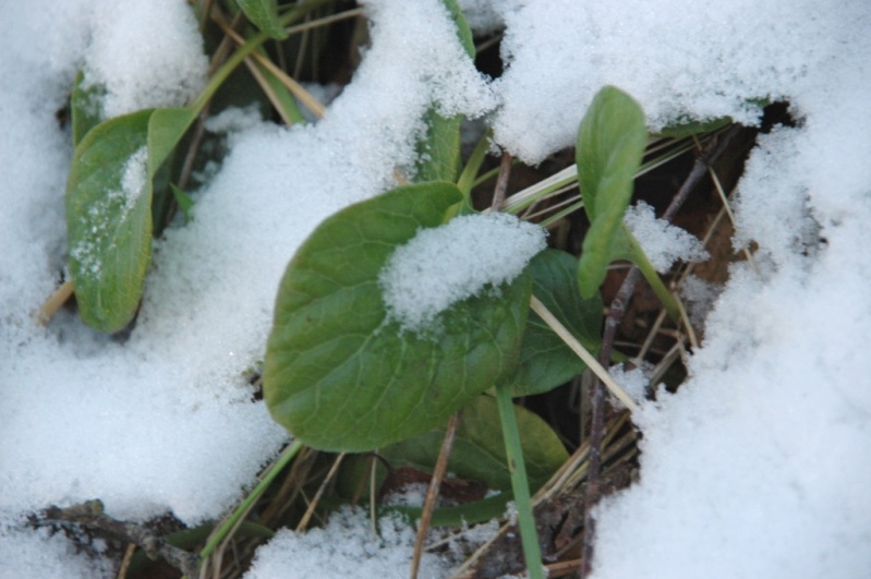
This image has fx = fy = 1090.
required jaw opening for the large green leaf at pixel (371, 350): 40 mm.
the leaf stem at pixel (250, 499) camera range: 166 mm.
